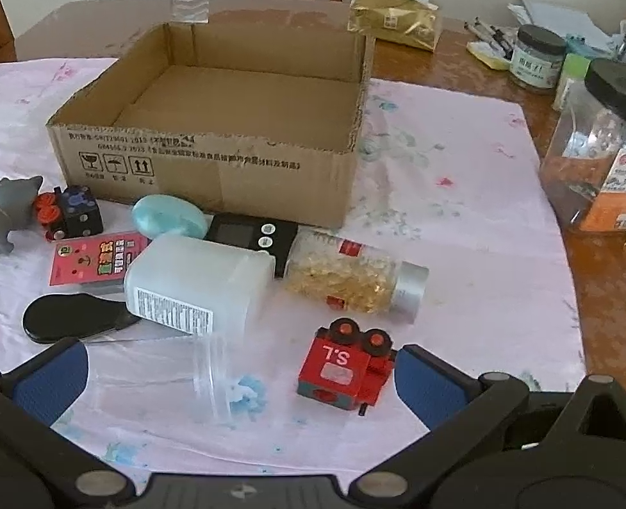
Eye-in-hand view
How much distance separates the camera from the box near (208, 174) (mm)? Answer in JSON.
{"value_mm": 354}
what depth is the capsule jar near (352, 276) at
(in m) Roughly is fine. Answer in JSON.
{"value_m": 0.31}
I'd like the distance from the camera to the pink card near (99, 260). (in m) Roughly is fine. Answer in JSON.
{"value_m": 0.34}
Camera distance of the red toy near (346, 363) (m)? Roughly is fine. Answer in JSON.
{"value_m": 0.28}
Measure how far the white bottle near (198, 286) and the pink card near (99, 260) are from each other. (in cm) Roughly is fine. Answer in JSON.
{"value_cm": 11}
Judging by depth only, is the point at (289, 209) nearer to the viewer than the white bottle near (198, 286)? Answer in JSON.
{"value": false}
